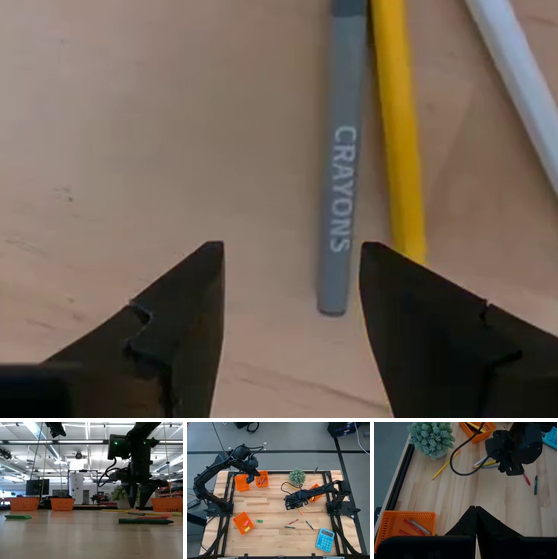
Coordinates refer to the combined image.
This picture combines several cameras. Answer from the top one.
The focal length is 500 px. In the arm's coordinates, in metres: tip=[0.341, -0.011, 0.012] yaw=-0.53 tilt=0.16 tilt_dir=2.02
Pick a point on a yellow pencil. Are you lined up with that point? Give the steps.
Yellow pencil: at (391, 81)
Spot straight below the gripper: (302, 227)
Gap right in the picture ≈ 0.019 m
Gap up in the picture ≈ 0.038 m
Picture right, in the arm's axes = (cos(yaw), sin(yaw)) = (cos(-0.53), sin(-0.53)) = (0.863, -0.506)
Picture up, in the arm's axes = (-sin(yaw), cos(yaw)) = (0.506, 0.863)
Move = gap right × picture right + gap up × picture up = 0.019 × (0.863, -0.506) + 0.038 × (0.506, 0.863) = (0.036, 0.023) m
Target = tip + move = (0.341, -0.011) + (0.036, 0.023) = (0.377, 0.012) m
Length of the move = √(0.036² + 0.023²) = 0.043 m
Lined up (within 0.02 m)? 0.043 ≥ 0.02, so no
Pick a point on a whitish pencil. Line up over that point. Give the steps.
Whitish pencil: at (546, 138)
Spot straight below the gripper: (302, 227)
Gap right in the picture ≈ 0.055 m
Gap up in the picture ≈ 0.024 m
Picture right, in the arm's axes = (cos(yaw), sin(yaw)) = (cos(-0.53), sin(-0.53)) = (0.863, -0.506)
Picture up, in the arm's axes = (-sin(yaw), cos(yaw)) = (0.506, 0.863)
Move = gap right × picture right + gap up × picture up = 0.055 × (0.863, -0.506) + 0.024 × (0.506, 0.863) = (0.060, -0.007) m
Target = tip + move = (0.341, -0.011) + (0.060, -0.007) = (0.401, -0.018) m
Length of the move = √(0.060² + (-0.007)²) = 0.060 m
Lined up already (within 0.02 m)? 0.060 ≥ 0.02, so no
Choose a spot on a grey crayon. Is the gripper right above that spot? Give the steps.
Grey crayon: at (339, 142)
Spot straight below the gripper: (302, 227)
Gap right in the picture ≈ 0.007 m
Gap up in the picture ≈ 0.023 m
Picture right, in the arm's axes = (cos(yaw), sin(yaw)) = (cos(-0.53), sin(-0.53)) = (0.863, -0.506)
Picture up, in the arm's axes = (-sin(yaw), cos(yaw)) = (0.506, 0.863)
Move = gap right × picture right + gap up × picture up = 0.007 × (0.863, -0.506) + 0.023 × (0.506, 0.863) = (0.018, 0.016) m
Target = tip + move = (0.341, -0.011) + (0.018, 0.016) = (0.359, 0.005) m
Length of the move = √(0.018² + 0.016²) = 0.024 m
Lined up (within 0.02 m)? 0.024 ≥ 0.02, so no
